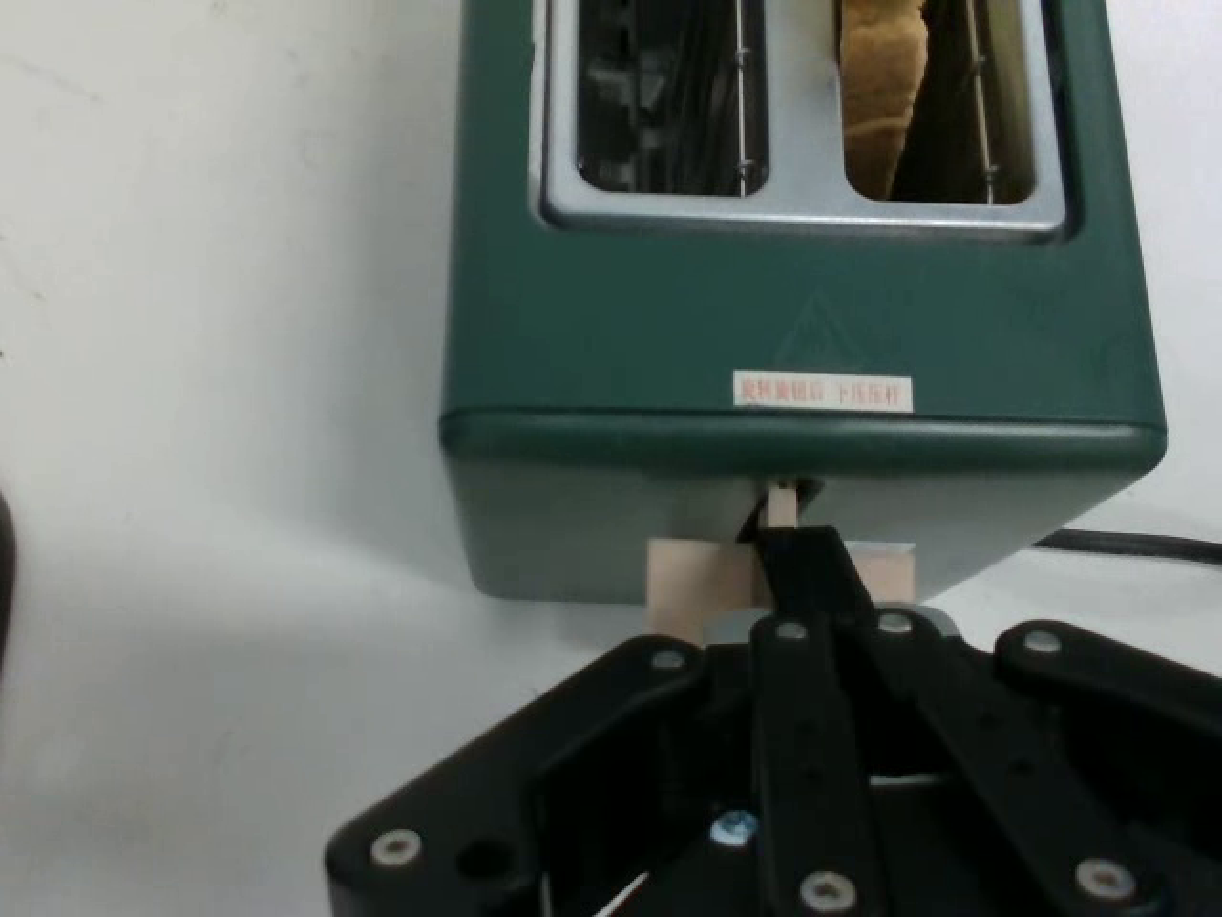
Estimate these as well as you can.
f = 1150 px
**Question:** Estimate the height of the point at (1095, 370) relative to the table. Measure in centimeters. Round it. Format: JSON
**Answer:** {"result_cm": 16}

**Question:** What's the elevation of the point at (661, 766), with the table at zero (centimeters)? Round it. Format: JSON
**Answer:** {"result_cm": 19}

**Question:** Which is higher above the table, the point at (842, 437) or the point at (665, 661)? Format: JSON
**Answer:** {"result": "point at (665, 661)"}

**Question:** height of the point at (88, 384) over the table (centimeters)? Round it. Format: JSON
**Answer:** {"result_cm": 0}

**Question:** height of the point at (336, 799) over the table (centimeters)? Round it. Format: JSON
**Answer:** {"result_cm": 0}

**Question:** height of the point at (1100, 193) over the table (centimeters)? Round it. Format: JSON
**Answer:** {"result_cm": 16}

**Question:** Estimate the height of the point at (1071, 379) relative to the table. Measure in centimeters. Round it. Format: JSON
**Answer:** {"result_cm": 16}

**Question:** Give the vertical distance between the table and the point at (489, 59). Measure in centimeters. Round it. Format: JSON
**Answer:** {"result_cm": 16}

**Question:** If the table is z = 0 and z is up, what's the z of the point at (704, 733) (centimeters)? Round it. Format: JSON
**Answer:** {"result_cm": 19}

